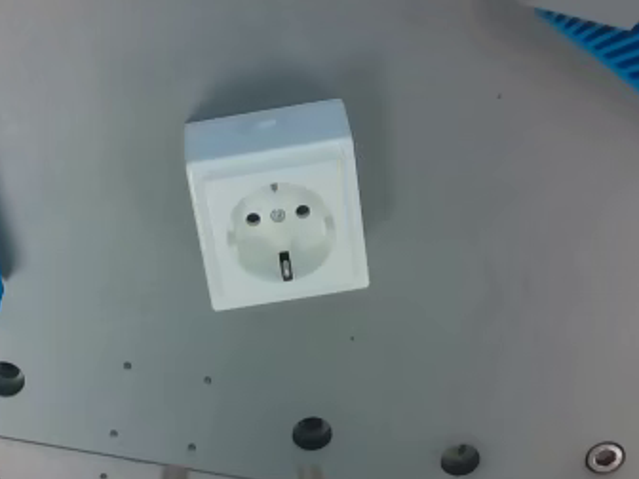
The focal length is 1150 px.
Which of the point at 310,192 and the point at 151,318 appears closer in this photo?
the point at 310,192

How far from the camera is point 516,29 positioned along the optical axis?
0.451 m

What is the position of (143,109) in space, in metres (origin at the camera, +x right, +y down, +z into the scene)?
(-0.070, -0.051, 0.450)

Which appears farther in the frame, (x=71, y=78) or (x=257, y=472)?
(x=257, y=472)

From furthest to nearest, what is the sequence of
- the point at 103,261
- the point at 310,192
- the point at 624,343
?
the point at 624,343 > the point at 103,261 > the point at 310,192

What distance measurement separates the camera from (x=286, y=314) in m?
0.491

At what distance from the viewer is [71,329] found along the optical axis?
1.594 ft

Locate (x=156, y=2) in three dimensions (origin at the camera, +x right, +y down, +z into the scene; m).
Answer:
(-0.062, -0.089, 0.435)

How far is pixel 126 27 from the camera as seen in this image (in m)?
0.438

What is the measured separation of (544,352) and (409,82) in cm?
13.8

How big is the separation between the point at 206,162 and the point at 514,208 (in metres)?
0.138

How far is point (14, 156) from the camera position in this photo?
454 millimetres

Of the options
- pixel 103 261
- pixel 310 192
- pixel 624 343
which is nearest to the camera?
pixel 310 192

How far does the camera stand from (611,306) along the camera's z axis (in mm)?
503

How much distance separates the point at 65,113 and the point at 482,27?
163 millimetres

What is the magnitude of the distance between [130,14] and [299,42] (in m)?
0.065

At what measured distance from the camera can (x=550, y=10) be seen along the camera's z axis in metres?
0.415

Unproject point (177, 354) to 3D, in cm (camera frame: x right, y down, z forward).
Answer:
(-6.2, 5.0, 49.5)

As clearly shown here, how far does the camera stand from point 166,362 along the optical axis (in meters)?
0.495

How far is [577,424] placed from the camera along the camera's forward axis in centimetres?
52.5

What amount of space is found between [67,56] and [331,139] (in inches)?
4.30

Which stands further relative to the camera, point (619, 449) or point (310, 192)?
point (619, 449)

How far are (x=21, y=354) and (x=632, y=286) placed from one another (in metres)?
0.263
